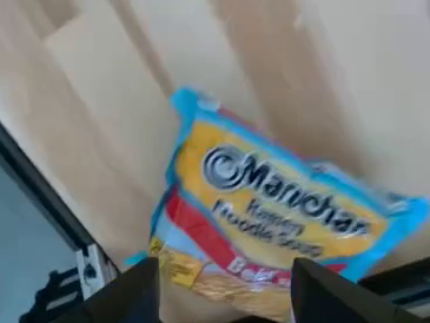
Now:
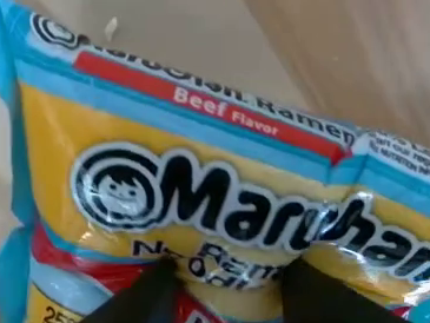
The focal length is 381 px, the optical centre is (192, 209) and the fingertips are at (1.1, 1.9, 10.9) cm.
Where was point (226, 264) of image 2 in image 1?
[258, 214]
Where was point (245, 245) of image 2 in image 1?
[269, 200]
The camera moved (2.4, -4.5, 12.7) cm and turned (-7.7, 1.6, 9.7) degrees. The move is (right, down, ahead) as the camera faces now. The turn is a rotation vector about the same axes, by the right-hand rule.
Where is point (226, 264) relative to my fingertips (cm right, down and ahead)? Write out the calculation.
Match in image 1: (258, 214)
Lens distortion: small
Without the rotation = (258, 214) rotated by (7.7, -1.6, -9.7) degrees = (243, 153)
Shift in y = 153 - 264 = -111 px
Pixels from centre = 153 - 209 = -56 px
Depth = (focal length * move down - pixels from centre * move ahead) / shift = (381 * (-4.5) - (-56) * 12.7) / (-111) = (-1714.5 - (-711.2)) / (-111) = -1003.3 / (-111) = 9.0 cm
Right of the camera = (x - centre x) * depth / focal length = (226 - 192) * 9.0 / 381 = 0.8 cm
Down from the camera = (y - centre y) * depth / focal length = (264 - 209) * 9.0 / 381 = 1.3 cm
From the fingertips = (right, down, depth) - fingertips = (0.8, 1.3, 9.0) - (1.1, 1.9, 10.9) = (-0.3, -0.6, -1.9) cm
Would the fingertips close on that exact spot? maybe
